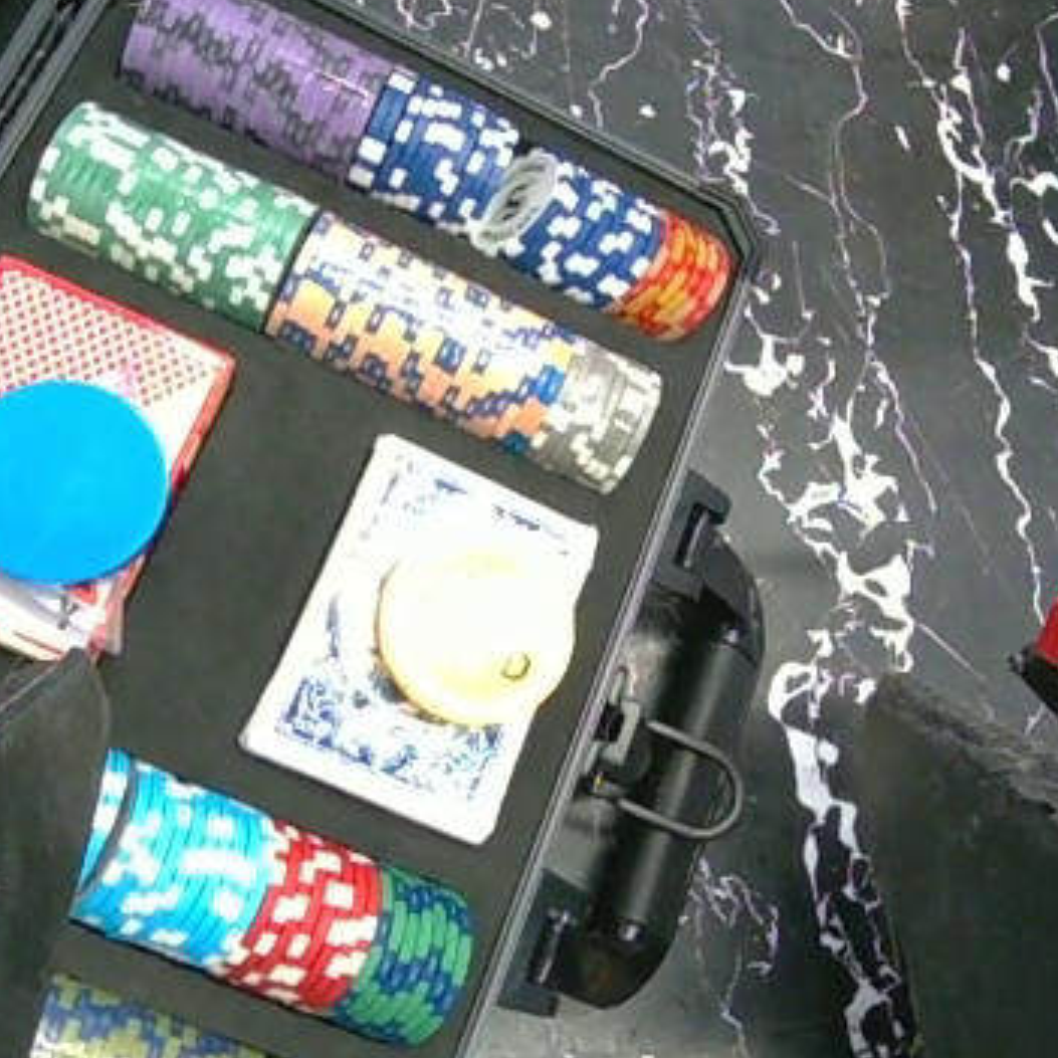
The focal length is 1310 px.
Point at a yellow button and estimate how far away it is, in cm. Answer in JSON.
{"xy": [474, 637], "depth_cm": 32.4}
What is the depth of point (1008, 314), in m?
0.480
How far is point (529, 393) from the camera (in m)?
0.350
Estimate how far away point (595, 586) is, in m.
0.358
